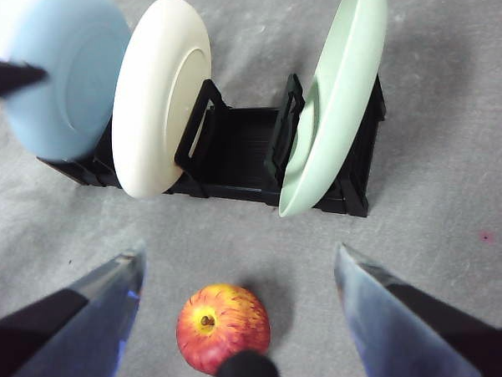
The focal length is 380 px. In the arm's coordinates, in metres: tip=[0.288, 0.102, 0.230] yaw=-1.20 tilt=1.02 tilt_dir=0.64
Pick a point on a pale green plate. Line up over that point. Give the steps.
Pale green plate: pixel (348, 63)
Where the gripper would land: (346, 358)
Offset right in the picture ≈ 0.051 m
Offset up in the picture ≈ 0.122 m
Picture right, in the arm's axes = (cos(yaw), sin(yaw)) = (cos(-1.20), sin(-1.20)) = (0.362, -0.932)
Picture up, in the arm's axes = (-sin(yaw), cos(yaw)) = (0.932, 0.362)
Move = offset right × picture right + offset up × picture up = 0.051 × (0.362, -0.932) + 0.122 × (0.932, 0.362) = (0.132, -0.003) m
Goal = tip + move = (0.288, 0.102) + (0.132, -0.003) = (0.420, 0.099) m
Length of the move = √(0.132² + (-0.003)²) = 0.132 m
Already lined up (within 0.02 m)? 0.132 ≥ 0.02, so no
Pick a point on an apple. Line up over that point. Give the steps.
Apple: pixel (222, 322)
Where the gripper would land: (346, 358)
Offset right in the picture ≈ -0.079 m
Offset up in the picture ≈ 0.019 m
Picture right, in the arm's axes = (cos(yaw), sin(yaw)) = (cos(-1.20), sin(-1.20)) = (0.362, -0.932)
Picture up, in the arm's axes = (-sin(yaw), cos(yaw)) = (0.932, 0.362)
Move = offset right × picture right + offset up × picture up = -0.079 × (0.362, -0.932) + 0.019 × (0.932, 0.362) = (-0.011, 0.081) m
Goal = tip + move = (0.288, 0.102) + (-0.011, 0.081) = (0.277, 0.183) m
Length of the move = √((-0.011)² + 0.081²) = 0.082 m
Already lined up (within 0.02 m)? 0.082 ≥ 0.02, so no
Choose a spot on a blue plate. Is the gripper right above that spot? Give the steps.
Blue plate: pixel (73, 35)
Where the gripper would land: (346, 358)
Offset right in the picture ≈ -0.182 m
Offset up in the picture ≈ 0.257 m
Picture right, in the arm's axes = (cos(yaw), sin(yaw)) = (cos(-1.20), sin(-1.20)) = (0.362, -0.932)
Picture up, in the arm's axes = (-sin(yaw), cos(yaw)) = (0.932, 0.362)
Move = offset right × picture right + offset up × picture up = -0.182 × (0.362, -0.932) + 0.257 × (0.932, 0.362) = (0.174, 0.263) m
Goal = tip + move = (0.288, 0.102) + (0.174, 0.263) = (0.462, 0.365) m
Length of the move = √(0.174² + 0.263²) = 0.315 m
Lined up (within 0.02 m)? 0.315 ≥ 0.02, so no
